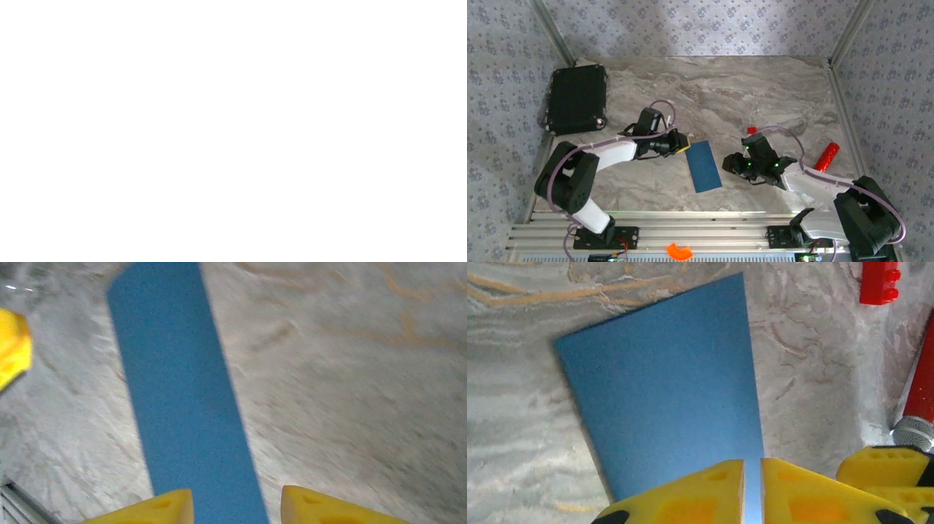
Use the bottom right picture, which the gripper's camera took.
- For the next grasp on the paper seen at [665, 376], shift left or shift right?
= left
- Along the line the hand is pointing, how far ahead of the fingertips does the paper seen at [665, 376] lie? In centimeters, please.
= 5.5
